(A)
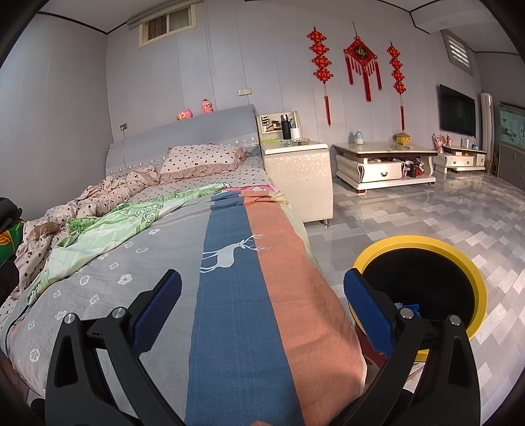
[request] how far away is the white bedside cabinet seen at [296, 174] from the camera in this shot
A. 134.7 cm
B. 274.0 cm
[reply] A.
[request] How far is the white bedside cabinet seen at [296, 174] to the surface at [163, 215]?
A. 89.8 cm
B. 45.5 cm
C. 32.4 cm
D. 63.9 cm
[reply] A.
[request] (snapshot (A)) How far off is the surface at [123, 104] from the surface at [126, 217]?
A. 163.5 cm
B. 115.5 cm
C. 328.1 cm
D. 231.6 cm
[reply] D.
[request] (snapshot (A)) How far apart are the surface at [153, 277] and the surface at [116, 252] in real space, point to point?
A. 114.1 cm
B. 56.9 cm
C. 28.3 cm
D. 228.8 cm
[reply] C.
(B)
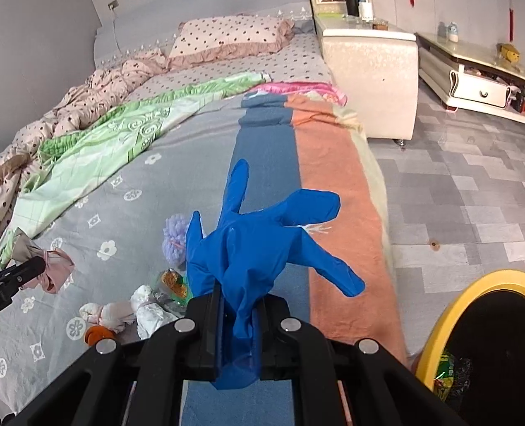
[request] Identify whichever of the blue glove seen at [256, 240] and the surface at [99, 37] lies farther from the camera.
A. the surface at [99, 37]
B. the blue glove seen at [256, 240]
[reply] A.
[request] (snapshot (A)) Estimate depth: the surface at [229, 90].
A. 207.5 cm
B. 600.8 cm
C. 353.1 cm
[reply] A.
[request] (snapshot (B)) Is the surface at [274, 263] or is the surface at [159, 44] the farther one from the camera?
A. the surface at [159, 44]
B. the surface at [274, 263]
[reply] A.
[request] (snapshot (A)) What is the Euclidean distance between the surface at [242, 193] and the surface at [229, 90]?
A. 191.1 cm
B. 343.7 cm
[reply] A.
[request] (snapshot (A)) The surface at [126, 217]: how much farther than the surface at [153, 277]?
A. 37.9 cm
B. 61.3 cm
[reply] A.
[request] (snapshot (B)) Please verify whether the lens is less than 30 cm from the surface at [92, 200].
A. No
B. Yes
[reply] A.
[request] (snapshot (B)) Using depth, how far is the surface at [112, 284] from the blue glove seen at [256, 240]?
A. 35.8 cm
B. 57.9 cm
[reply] A.
